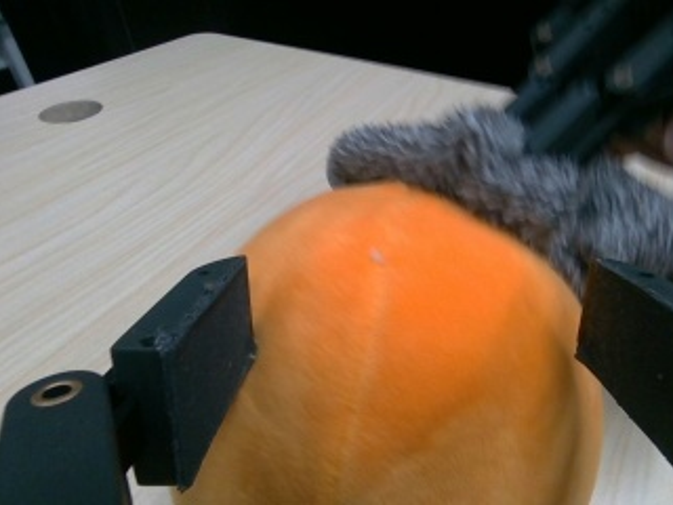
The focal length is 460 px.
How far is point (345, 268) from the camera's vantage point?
111mm

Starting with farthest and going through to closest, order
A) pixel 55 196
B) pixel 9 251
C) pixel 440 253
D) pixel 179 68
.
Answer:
pixel 179 68
pixel 55 196
pixel 9 251
pixel 440 253

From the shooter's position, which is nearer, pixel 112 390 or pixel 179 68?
pixel 112 390

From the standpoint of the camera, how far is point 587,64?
0.141 metres

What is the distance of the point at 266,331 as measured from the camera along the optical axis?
0.315 ft

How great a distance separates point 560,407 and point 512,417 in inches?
0.46

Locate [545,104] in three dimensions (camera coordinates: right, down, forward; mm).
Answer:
(66, -47, 139)

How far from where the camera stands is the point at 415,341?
0.101 metres

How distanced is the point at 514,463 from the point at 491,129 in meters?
0.084

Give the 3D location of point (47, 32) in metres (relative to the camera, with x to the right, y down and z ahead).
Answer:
(-1.050, -0.804, 1.758)

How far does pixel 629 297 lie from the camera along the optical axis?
3.08 inches

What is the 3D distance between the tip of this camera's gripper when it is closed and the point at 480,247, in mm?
21

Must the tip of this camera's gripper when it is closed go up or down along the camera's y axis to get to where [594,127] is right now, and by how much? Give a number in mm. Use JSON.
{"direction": "up", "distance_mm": 45}

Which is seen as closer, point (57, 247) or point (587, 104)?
point (587, 104)

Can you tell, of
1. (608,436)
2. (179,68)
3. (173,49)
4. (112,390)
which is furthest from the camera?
(173,49)

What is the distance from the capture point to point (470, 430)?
10.0cm

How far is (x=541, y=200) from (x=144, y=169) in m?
0.295

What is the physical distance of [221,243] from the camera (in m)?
0.273

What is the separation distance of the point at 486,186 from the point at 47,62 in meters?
2.119

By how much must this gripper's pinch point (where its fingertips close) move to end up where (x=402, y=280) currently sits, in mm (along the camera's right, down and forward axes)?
(-4, -1, -5)

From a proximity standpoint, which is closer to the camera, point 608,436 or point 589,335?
point 589,335

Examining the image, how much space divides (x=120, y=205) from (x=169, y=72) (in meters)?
0.246

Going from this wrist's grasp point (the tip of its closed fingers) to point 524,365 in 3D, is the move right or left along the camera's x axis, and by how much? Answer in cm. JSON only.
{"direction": "right", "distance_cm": 1.8}

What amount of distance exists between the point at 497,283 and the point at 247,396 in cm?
5.8

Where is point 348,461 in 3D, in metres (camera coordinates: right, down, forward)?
(0.003, 0.044, 0.097)

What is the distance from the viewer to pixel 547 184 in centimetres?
12.1

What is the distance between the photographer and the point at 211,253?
266mm
